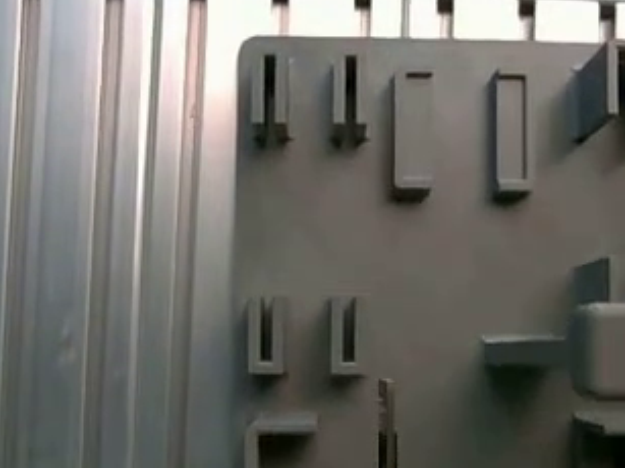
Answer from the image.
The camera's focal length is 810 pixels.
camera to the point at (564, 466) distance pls 14.2 in
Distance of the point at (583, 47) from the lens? 15.4 in
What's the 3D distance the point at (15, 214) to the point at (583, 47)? 11.0 in
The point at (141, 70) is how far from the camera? 15.6 in
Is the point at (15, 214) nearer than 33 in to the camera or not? yes
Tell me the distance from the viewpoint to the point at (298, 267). 14.7 in
